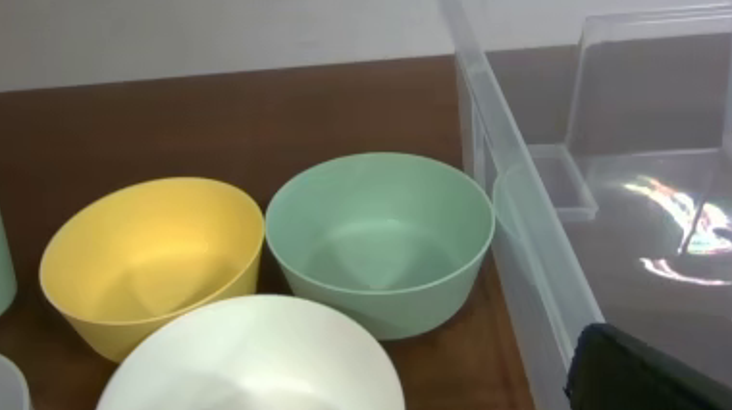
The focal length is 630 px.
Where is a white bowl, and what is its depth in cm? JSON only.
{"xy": [253, 399], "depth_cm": 28.4}
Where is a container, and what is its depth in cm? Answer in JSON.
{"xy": [677, 72], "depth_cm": 39.6}
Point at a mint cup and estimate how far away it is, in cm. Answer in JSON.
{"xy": [382, 216], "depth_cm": 38.7}
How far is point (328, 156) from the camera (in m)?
0.472
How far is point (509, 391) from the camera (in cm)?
28.0
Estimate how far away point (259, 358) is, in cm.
28.6
